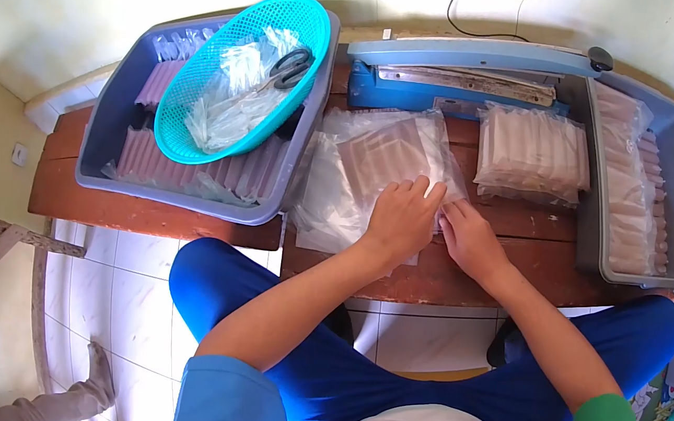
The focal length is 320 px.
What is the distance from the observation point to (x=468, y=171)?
20.28 inches

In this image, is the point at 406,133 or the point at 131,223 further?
the point at 131,223

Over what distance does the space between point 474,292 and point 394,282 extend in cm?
13.3

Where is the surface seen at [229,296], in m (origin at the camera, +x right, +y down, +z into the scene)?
(-0.138, 0.106, 0.379)

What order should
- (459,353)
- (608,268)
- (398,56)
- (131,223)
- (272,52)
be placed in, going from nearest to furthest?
(608,268)
(398,56)
(272,52)
(131,223)
(459,353)

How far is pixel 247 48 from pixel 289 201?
27.5 centimetres

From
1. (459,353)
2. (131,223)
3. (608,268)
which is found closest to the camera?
(608,268)

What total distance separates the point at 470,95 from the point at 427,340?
1.905ft

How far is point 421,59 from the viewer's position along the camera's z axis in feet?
1.462

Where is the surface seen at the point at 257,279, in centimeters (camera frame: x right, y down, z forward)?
(-10.5, 8.8, 40.2)

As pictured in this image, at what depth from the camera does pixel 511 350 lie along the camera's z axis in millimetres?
591

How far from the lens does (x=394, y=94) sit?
513 millimetres

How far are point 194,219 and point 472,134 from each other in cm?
52.9

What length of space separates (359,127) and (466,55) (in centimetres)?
22.1

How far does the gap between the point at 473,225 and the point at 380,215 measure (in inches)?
5.13

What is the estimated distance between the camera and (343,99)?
571 mm

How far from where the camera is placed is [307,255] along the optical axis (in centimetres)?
51.3

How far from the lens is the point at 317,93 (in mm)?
410

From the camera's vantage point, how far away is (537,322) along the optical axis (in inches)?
12.82

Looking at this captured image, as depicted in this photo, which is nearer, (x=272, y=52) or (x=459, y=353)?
(x=272, y=52)

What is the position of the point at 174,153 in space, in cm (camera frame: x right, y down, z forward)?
(-23.6, -8.2, 41.6)

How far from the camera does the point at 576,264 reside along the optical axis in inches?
17.03

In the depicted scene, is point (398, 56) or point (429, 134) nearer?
point (398, 56)
